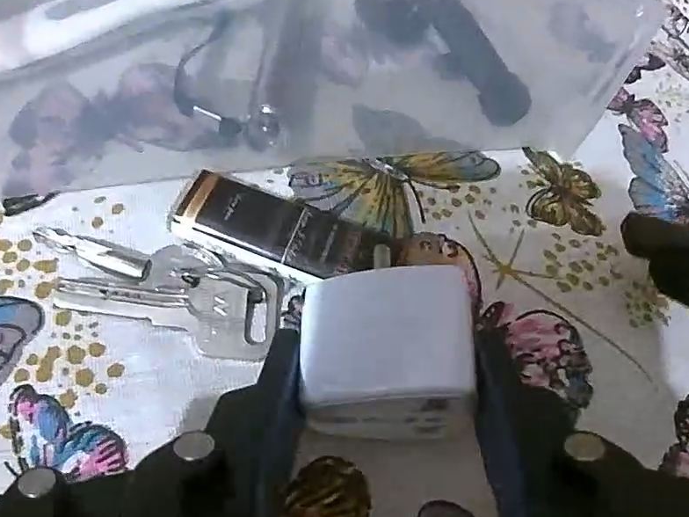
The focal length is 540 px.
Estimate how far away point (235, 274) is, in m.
0.143
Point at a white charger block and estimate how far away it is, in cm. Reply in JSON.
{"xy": [388, 337], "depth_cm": 10.8}
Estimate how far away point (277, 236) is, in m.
0.144
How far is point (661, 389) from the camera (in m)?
0.154
